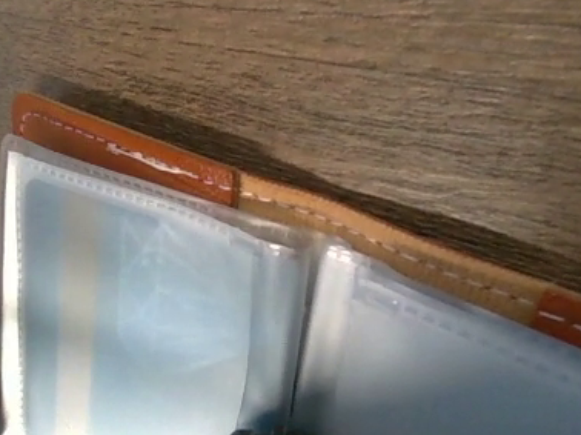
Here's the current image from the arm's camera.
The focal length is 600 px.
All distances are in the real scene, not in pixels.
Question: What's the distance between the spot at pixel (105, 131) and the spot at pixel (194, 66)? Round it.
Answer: 2 centimeters.

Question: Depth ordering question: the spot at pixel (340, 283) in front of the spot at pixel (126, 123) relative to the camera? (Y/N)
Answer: Y.

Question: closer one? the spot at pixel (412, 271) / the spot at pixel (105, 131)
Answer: The spot at pixel (412, 271).

